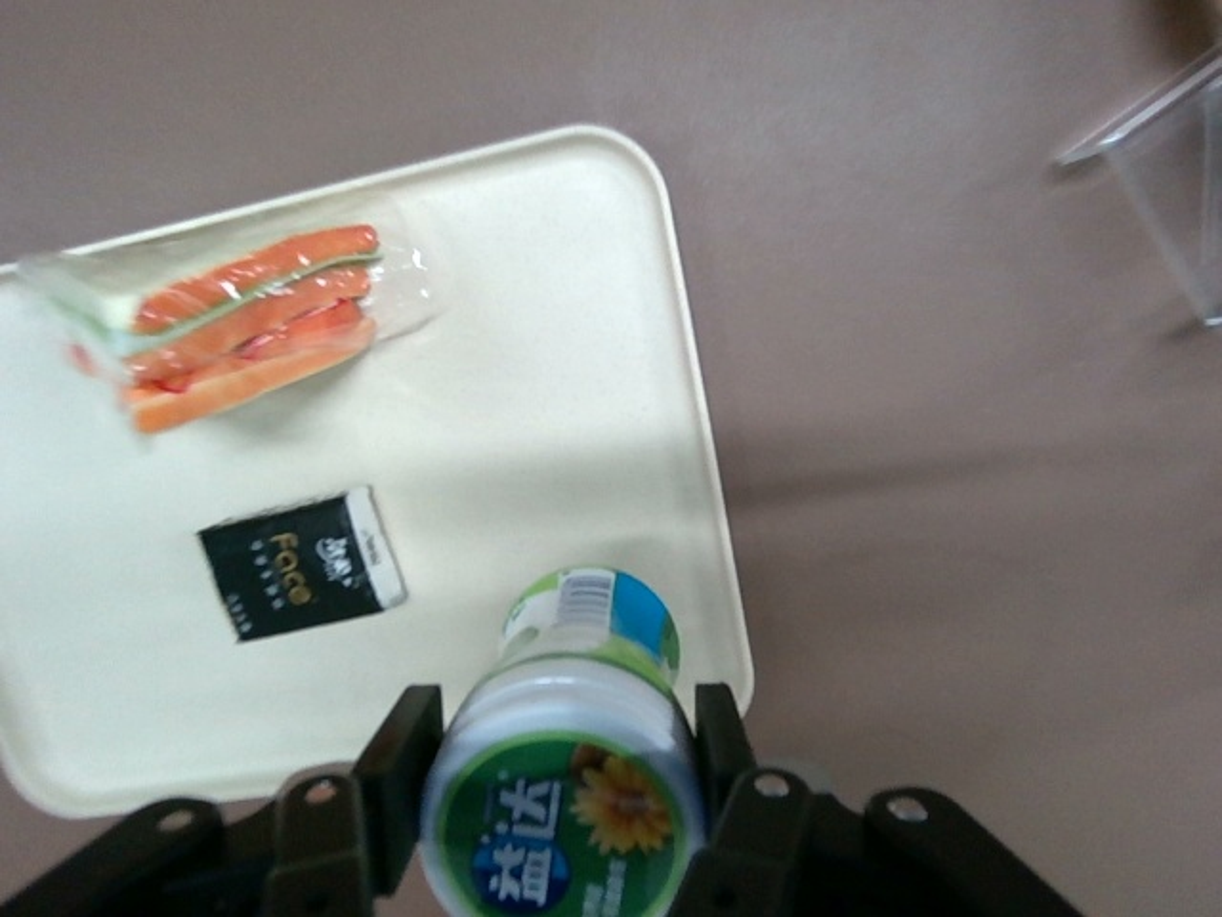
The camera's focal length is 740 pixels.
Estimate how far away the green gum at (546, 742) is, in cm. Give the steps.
Actual size ≈ 4.4 cm
Edges: (443, 742), (692, 742)
Size in the image = 692 − 443 = 249 px
Distance from the camera = focal length × actual size / size in the image = 740 × 4.4 / 249 = 13.1 cm
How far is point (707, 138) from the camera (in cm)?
28.8
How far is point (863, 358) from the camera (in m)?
0.300
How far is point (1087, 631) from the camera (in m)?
0.314
